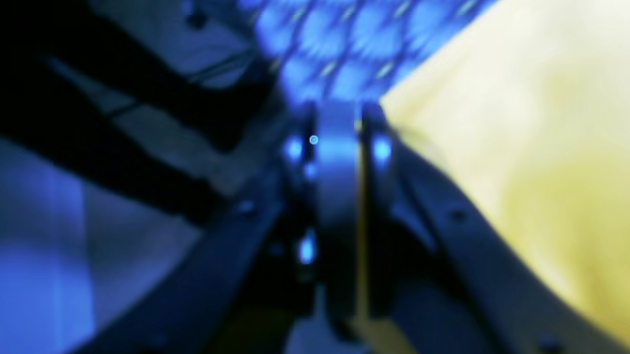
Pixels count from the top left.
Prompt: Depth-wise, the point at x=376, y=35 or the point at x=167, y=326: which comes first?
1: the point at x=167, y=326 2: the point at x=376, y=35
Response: 1: the point at x=167, y=326

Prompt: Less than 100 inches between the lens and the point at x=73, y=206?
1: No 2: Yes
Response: 2: Yes

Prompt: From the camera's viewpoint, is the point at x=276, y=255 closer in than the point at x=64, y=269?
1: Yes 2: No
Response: 1: Yes

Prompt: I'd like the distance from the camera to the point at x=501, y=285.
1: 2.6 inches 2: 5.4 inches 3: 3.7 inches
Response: 1: 2.6 inches

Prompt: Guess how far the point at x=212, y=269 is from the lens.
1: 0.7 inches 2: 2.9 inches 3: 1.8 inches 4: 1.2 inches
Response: 2: 2.9 inches

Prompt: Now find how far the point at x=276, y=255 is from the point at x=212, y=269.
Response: 0.6 inches

